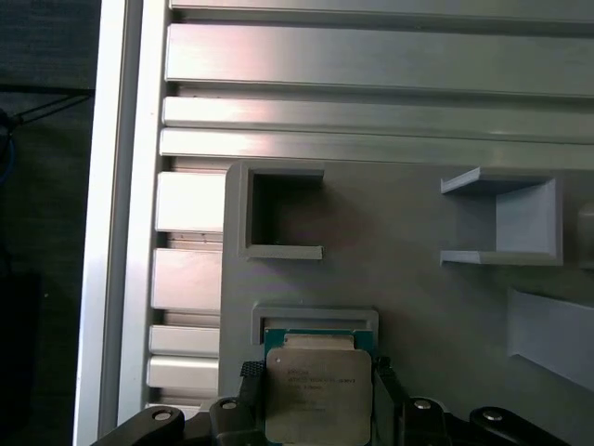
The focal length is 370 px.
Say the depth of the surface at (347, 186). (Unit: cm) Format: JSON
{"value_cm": 18.4}

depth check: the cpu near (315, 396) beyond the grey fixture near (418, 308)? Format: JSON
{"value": false}

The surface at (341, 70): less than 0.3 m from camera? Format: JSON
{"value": true}

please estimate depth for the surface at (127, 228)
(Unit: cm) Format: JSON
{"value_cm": 19.3}

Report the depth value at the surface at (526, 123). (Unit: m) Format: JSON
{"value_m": 0.190}

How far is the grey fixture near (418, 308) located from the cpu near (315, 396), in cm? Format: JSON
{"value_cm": 7.0}

